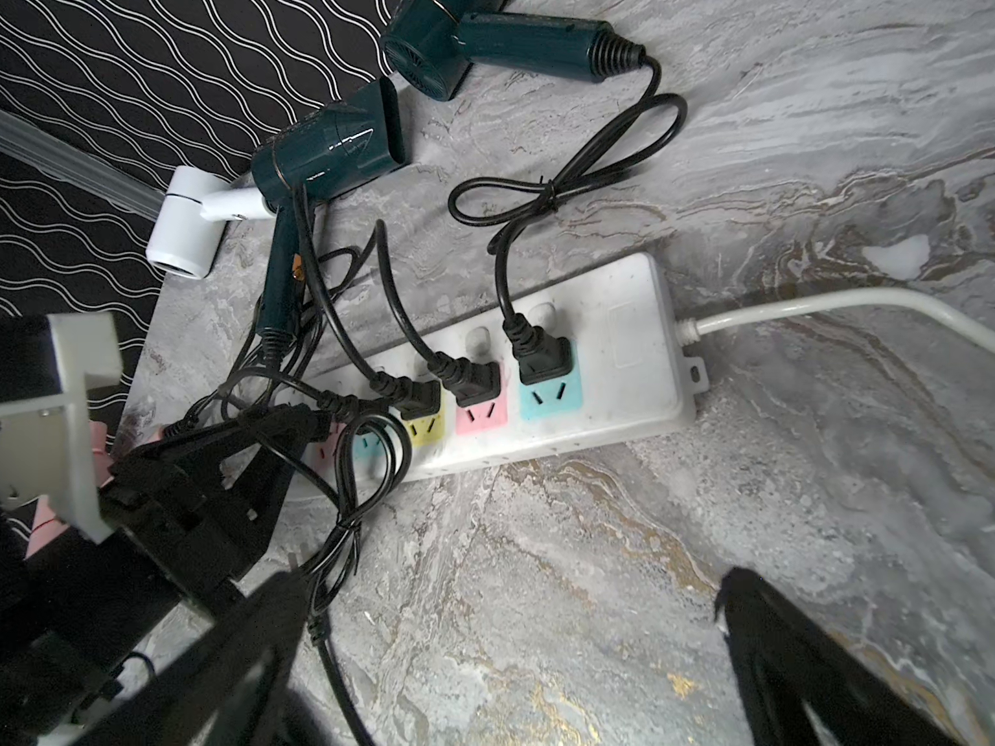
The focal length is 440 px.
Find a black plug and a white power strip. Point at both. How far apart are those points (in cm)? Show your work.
Black plug: pixel (542, 353), depth ≈ 20.3 cm
White power strip: pixel (624, 396), depth ≈ 19.4 cm
Gap in the image plane ≈ 4.0 cm
Depth gap = 20.3 - 19.4 = 0.9 cm
Distance = √(gap in the image plane² + depth gap²) = √(4.0² + 0.9²) = 4.1 cm
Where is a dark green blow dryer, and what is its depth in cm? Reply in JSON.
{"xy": [451, 29], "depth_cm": 34.0}
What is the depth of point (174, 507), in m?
0.212
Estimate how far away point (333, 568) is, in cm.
29.4
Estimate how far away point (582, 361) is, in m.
0.210
